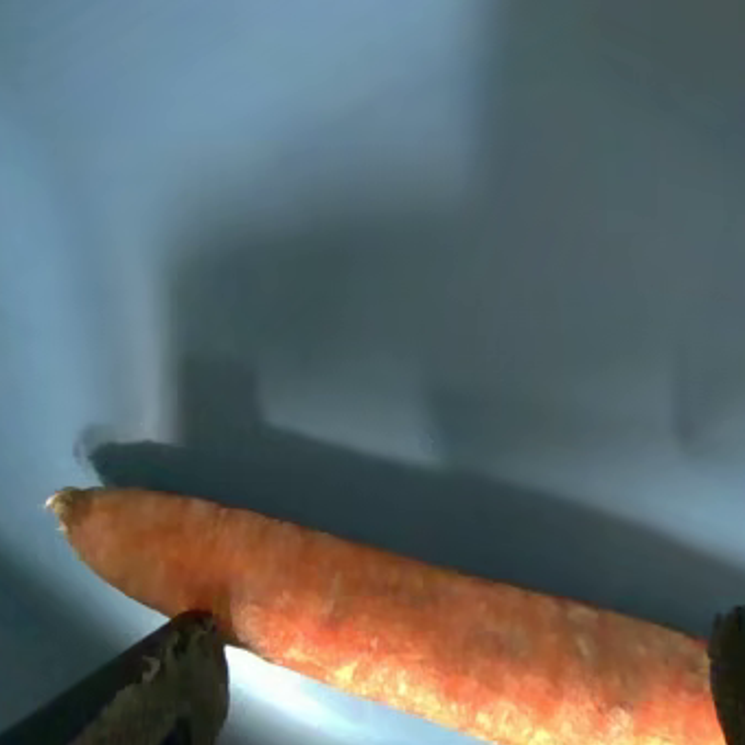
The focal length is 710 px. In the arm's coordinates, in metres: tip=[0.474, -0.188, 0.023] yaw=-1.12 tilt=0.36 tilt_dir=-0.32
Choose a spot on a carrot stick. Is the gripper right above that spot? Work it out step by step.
Carrot stick: pixel (572, 682)
Where the gripper would land: (449, 630)
Gap right in the image ≈ 0.016 m
Gap up in the image ≈ -0.008 m
Image right, in the arm's axes = (cos(yaw), sin(yaw)) = (cos(-1.12), sin(-1.12)) = (0.436, -0.900)
Image up, in the arm's axes = (-sin(yaw), cos(yaw)) = (0.900, 0.436)
Move = gap right * image right + gap up * image up = 0.016 * (0.436, -0.900) + (-0.008) * (0.900, 0.436) = (0.000, -0.018) m
New position = tip + move = (0.474, -0.188) + (0.000, -0.018) = (0.474, -0.206) m
Distance to move = sqrt(0.000^2 + (-0.018)^2) = 0.018 m
Lined up (within 0.02 m)? 0.018 < 0.02, so yes
